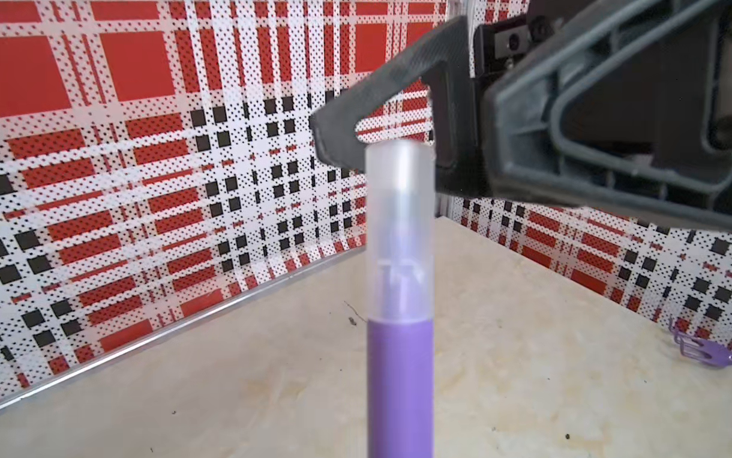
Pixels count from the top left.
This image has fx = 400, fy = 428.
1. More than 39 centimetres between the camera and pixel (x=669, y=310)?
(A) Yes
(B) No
(A) Yes
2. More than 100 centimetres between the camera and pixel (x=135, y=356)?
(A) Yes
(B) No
(B) No
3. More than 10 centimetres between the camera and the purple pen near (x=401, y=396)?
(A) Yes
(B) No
(B) No
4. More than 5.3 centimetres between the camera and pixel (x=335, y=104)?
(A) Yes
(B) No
(A) Yes
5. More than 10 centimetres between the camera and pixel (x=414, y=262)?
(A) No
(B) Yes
(A) No
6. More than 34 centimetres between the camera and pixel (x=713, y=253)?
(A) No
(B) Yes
(B) Yes
